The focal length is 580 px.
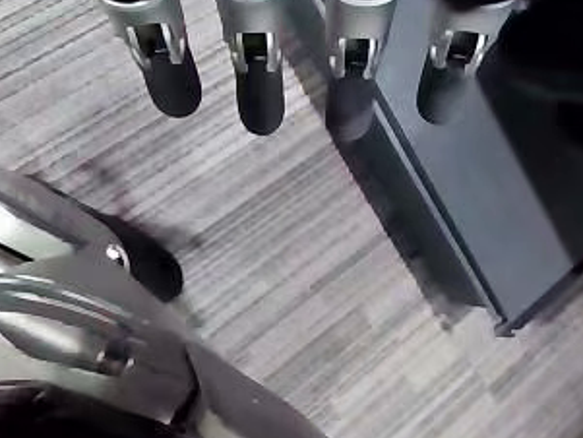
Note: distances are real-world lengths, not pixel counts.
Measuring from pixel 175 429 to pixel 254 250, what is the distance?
1.625ft

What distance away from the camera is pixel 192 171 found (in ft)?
1.99

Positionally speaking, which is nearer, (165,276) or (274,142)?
(165,276)

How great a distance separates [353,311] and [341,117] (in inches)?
20.01

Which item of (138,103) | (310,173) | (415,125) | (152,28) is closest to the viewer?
(152,28)

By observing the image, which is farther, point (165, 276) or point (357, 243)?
point (357, 243)

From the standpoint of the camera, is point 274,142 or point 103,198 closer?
point 103,198

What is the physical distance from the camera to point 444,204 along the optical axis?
0.55 m

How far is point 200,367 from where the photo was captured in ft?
0.52

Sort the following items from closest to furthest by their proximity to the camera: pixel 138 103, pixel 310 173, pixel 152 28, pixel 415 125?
1. pixel 152 28
2. pixel 415 125
3. pixel 138 103
4. pixel 310 173

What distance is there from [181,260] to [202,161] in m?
0.10

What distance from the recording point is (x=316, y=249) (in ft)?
2.12

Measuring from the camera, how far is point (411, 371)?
67.8cm

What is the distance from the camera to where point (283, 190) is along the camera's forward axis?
0.64 metres

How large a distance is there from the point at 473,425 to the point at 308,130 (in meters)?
0.41

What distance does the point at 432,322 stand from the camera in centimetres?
69.1

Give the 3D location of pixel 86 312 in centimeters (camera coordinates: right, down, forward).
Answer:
(-6.2, 2.9, 18.1)

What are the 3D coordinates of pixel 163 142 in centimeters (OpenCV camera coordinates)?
(-12.5, -7.4, 59.9)

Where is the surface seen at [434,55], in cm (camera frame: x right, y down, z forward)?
(3.5, -3.9, 14.3)

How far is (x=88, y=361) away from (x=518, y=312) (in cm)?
49.4

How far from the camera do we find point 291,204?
0.64 meters

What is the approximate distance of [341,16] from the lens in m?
0.14
